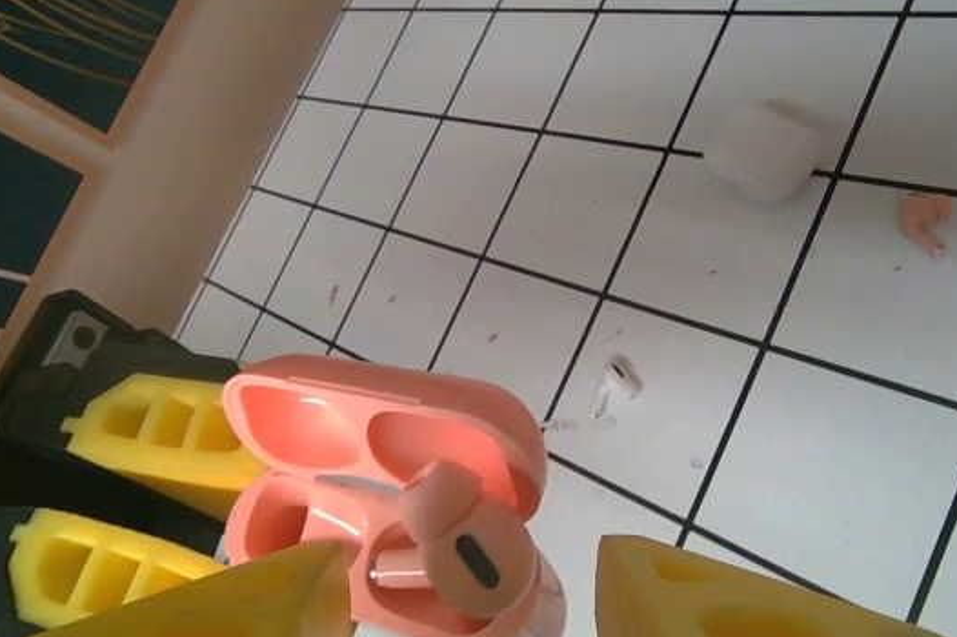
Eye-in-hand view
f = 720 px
To tow the small white block seen at <761, 150> toward the nearer side edge of the picture, do you pull it left? Format: JSON
=> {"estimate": "no"}
In a mirror-image copy of the picture, is the white earbud seen at <612, 388> farther right than the small white block seen at <761, 150>? Format: JSON
=> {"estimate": "yes"}
If objects were handed over in order from the top of the image to the bottom, which of the small white block seen at <761, 150> or the white earbud seen at <612, 388> would be handed over last? Format: JSON
=> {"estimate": "the white earbud"}
